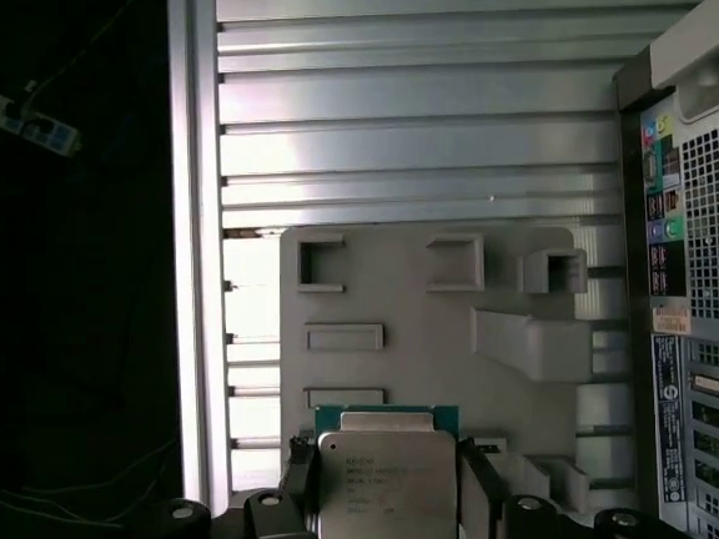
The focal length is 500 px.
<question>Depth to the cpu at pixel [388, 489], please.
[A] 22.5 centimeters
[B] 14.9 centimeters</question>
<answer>B</answer>
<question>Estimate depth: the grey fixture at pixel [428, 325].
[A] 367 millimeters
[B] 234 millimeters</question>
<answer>A</answer>
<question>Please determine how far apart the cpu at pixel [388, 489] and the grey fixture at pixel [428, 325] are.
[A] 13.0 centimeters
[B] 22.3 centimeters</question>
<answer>B</answer>
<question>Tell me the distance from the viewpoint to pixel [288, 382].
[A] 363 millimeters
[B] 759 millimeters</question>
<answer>A</answer>
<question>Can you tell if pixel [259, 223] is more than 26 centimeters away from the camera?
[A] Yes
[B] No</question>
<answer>A</answer>
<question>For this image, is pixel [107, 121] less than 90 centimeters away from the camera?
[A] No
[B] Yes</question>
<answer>A</answer>
